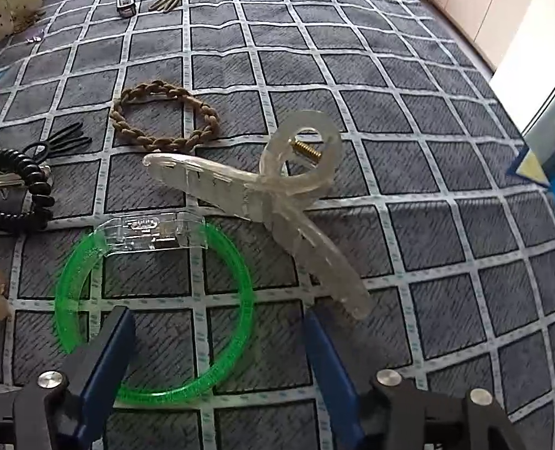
Question: i need the depth for the surface at (292, 149)
(1) 143 millimeters
(2) 229 millimeters
(3) 367 millimeters
Answer: 1

Question: From where the camera stands, is the surface at (83, 364) or the surface at (187, 361) closer?
(1) the surface at (83, 364)
(2) the surface at (187, 361)
Answer: 1

Question: I want to know how far the surface at (409, 111) is from the camera.
(1) 192 millimeters
(2) 91 millimeters
(3) 407 millimeters
Answer: 1

Question: Looking at this photo, would you say the surface at (220, 142) is nearer to the camera than the surface at (49, 213)?
(1) No
(2) Yes
Answer: 1

Question: Give the depth of the surface at (445, 16) relative to the camera.
(1) 1413 millimeters
(2) 2740 millimeters
Answer: 1

Question: Between the surface at (445, 16) and the surface at (187, 361), what's the distance?
(1) 3385 millimeters
(2) 1998 millimeters
Answer: 2

Question: What is the true 3D distance from the surface at (220, 142) to the surface at (83, 364)?
(1) 66 millimeters
(2) 122 millimeters
Answer: 2

Question: how far away is the surface at (49, 213) from the surface at (292, 149)
(1) 53 millimeters
(2) 112 millimeters
Answer: 2

